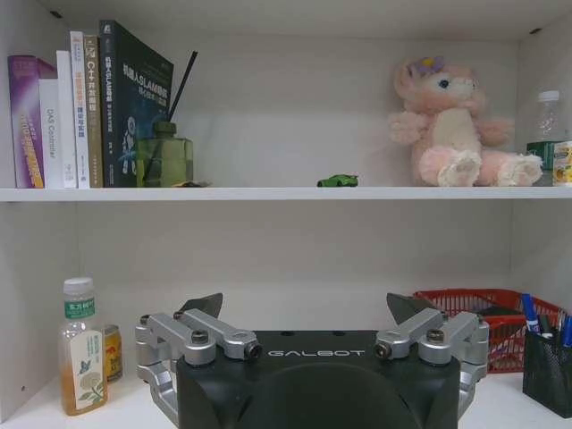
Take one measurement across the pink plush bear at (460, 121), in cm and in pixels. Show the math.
Physical size ≈ 24.5 cm
Opposite edges: (389, 121), (512, 121)
Size in the image = 512 − 389 = 123 px
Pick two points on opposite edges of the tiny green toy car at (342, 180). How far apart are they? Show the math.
Physical size ≈ 7.3 cm
Opposite edges: (318, 181), (356, 180)
Size in the image = √((356 − 318)² + (181 − 180)²) = 38 px
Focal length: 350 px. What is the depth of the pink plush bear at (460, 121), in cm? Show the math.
Depth = focal length × physical size / size in the image = 350 × 24.5 / 123 = 69.7 cm
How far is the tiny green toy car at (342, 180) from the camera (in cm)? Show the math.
Depth = focal length × physical size / size in the image = 350 × 7.3 / 38 = 67.2 cm
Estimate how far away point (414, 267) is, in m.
0.802
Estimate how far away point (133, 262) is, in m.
0.755
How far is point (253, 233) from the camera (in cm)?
76.9
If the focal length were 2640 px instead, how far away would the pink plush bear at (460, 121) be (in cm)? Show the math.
Depth = focal length × physical size / size in the image = 2640 × 24.5 / 123 = 525.9 cm
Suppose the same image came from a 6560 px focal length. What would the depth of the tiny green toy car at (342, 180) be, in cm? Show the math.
Depth = focal length × physical size / size in the image = 6560 × 7.3 / 38 = 1260.2 cm
